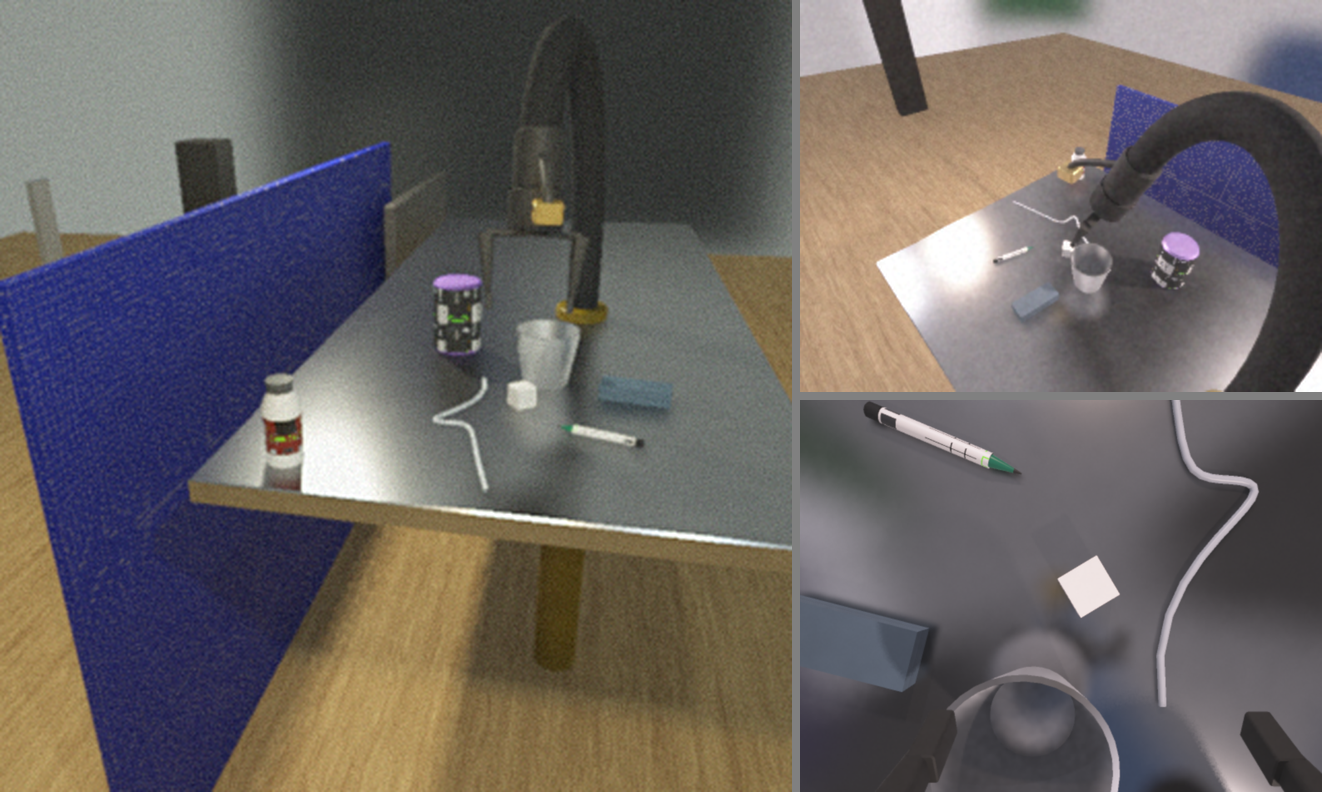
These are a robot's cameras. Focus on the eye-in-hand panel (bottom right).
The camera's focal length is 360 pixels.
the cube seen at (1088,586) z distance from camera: 0.210 m
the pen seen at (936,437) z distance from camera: 0.224 m
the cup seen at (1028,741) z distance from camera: 0.234 m
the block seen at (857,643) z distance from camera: 0.215 m
